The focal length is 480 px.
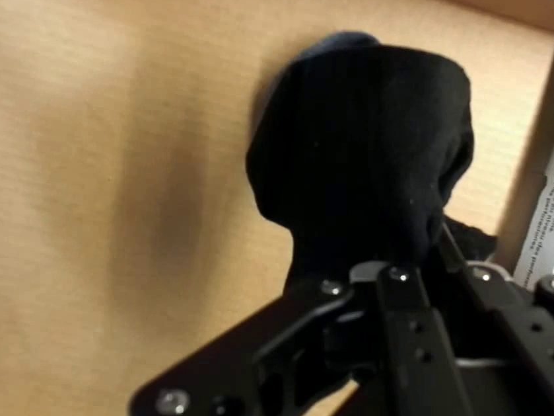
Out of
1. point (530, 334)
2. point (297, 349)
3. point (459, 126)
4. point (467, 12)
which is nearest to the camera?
point (530, 334)

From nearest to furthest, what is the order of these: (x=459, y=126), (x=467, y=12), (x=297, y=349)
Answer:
(x=297, y=349)
(x=459, y=126)
(x=467, y=12)

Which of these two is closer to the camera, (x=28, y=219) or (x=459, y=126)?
(x=459, y=126)

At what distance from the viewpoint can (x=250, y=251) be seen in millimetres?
295

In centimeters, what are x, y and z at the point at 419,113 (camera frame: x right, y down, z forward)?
(4.2, -2.8, 14.0)

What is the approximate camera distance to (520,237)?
285 mm

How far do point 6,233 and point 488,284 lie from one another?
0.279 m

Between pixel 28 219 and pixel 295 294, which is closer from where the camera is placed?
pixel 295 294

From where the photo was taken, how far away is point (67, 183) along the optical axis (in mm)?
295

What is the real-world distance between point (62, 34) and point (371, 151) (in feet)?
0.714

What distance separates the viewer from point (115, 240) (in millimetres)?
298

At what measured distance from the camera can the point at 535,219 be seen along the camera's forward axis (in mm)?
279

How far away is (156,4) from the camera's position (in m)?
0.279

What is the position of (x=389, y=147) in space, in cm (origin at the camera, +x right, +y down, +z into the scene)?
(3.3, -1.8, 14.1)

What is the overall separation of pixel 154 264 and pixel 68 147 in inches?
3.25

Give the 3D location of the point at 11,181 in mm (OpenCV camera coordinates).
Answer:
(-151, -15, 297)

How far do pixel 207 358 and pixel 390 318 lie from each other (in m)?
0.038

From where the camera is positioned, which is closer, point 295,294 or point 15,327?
point 295,294

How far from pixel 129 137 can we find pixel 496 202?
0.221 metres

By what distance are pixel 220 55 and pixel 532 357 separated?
0.240 metres

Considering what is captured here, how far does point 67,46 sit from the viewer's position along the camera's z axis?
0.285 meters

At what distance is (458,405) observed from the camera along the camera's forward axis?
0.233 ft

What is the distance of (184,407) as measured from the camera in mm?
85
